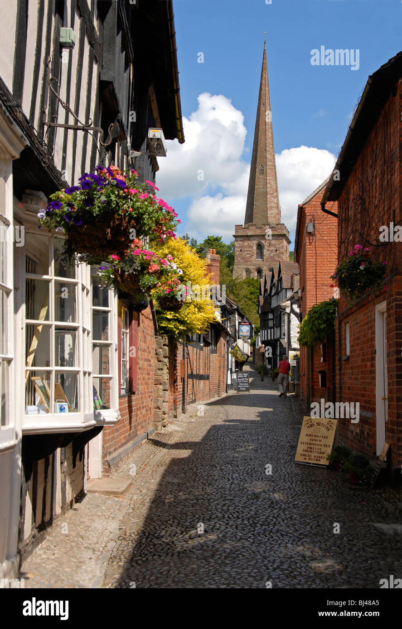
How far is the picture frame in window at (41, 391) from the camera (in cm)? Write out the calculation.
Edges: (32, 376), (49, 411)
True span ≈ 32.1 cm
Apparent span = sqrt((49 - 32)^2 + (411 - 376)^2) = 39 px
Focal length ≈ 580 px
Distance = focal length * true span / apparent span = 580 * 32.1 / 39 = 477.4 cm
